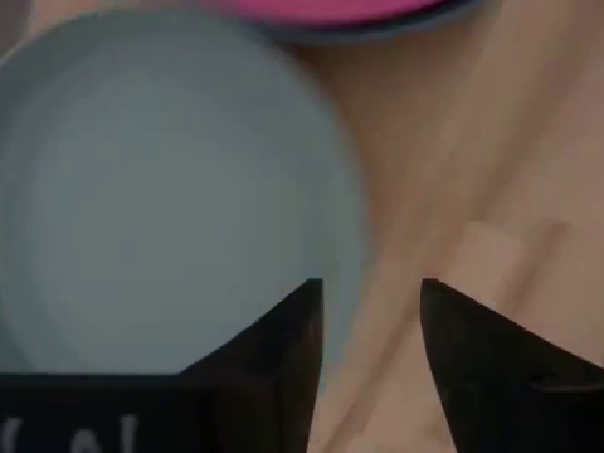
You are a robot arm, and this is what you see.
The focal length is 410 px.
I want the one farther from the camera, the light teal plate @ (152,189) or point (283,321).
light teal plate @ (152,189)
How far does point (301,337) lie from the point of view of this shot (mm)?
73
What's the extra depth of point (418,146) beyond point (503,357) (mm)?
232
I want to know how far point (463,40) is from the camera. In mm, please.
278
Give me the range from the camera to point (201,286). In mm, please.
350
Camera distance of point (180,295) (mm)?
352
